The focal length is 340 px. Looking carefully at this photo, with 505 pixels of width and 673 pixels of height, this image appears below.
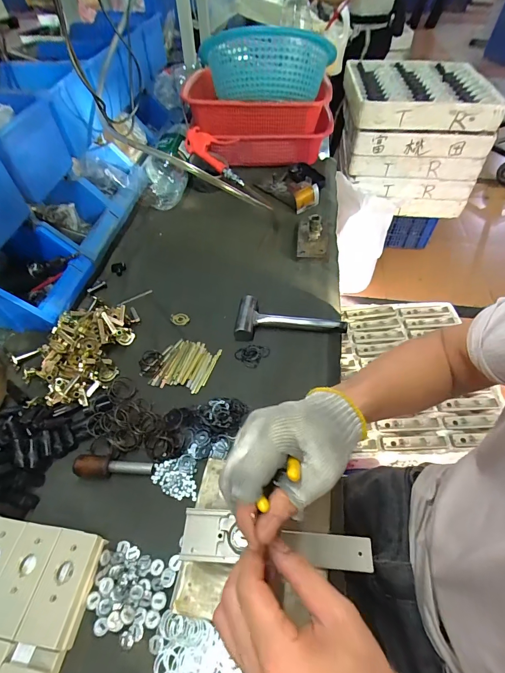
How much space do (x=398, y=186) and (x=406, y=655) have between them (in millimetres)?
1616

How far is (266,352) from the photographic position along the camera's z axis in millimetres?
531

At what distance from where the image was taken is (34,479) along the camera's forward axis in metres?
0.43

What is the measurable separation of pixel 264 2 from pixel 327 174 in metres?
1.21

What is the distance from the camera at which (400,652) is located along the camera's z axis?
0.39m

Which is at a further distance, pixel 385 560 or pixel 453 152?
pixel 453 152

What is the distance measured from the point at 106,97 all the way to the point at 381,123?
43.49 inches

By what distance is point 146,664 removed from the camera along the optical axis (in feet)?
1.05

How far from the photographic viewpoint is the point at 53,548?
0.36 meters

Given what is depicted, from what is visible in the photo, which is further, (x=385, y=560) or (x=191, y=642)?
(x=385, y=560)

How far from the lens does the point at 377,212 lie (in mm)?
1492

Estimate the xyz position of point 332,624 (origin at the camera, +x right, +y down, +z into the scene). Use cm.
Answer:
(5.3, 19.2, 22.6)

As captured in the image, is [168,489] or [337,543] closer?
[337,543]

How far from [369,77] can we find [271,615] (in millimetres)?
2068

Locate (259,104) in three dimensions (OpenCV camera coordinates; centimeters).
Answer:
(1.6, -53.0, 77.6)

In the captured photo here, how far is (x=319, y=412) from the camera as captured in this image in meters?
0.29

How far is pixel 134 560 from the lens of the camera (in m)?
0.37

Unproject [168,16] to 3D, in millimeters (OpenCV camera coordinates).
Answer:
(-300, -1144, 1211)

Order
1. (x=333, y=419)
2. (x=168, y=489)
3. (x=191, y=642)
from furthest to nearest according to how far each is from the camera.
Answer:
(x=168, y=489) > (x=191, y=642) > (x=333, y=419)

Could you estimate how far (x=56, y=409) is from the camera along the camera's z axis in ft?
1.57

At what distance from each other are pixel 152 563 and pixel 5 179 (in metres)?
0.56

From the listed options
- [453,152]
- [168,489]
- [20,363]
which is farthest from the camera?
[453,152]

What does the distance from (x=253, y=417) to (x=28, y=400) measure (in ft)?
1.25
